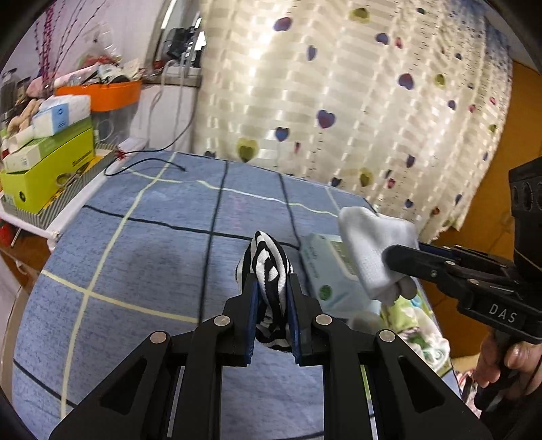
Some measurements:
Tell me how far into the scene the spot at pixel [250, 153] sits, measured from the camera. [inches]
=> 23.6 in from the camera.
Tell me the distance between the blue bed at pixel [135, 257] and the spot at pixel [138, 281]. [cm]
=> Around 4.4 cm.
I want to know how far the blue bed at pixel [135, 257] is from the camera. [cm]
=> 26.2 cm from the camera.
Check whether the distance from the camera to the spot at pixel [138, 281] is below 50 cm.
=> Yes.
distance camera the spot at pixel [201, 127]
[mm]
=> It's roughly 512 mm from the lens.
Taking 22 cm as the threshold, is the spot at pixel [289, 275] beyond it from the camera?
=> No.
